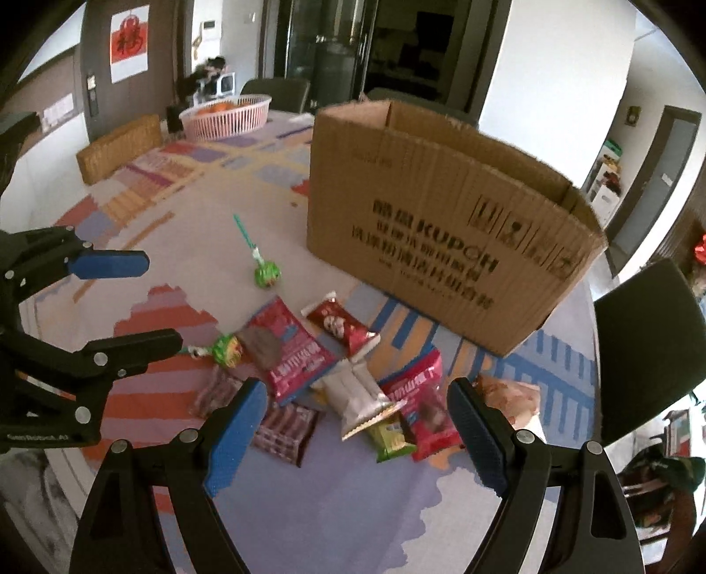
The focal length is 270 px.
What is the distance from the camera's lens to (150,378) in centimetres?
17.6

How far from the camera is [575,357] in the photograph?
243mm

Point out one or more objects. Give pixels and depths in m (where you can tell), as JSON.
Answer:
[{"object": "fruit basket", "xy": [227, 115], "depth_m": 0.460}, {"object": "red door poster", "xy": [129, 41]}]

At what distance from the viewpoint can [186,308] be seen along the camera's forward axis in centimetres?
22.4

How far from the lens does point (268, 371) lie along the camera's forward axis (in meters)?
0.19

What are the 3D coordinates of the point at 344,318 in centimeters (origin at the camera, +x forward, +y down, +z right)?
(21.8, 1.1, -1.0)

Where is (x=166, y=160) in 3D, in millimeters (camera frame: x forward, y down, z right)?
(433, -323, -428)

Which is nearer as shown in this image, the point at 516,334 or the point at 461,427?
the point at 461,427

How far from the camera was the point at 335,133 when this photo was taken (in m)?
0.17

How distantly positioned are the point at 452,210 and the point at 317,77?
1.88m

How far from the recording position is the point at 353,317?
0.22 meters

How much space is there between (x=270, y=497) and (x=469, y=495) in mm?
145

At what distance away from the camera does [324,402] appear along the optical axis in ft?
0.63

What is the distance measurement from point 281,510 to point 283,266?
222mm

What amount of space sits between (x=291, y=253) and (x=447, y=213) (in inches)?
6.89

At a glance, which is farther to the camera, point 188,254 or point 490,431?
point 188,254

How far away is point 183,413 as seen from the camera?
0.546 feet

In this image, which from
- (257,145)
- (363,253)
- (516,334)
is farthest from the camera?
(257,145)
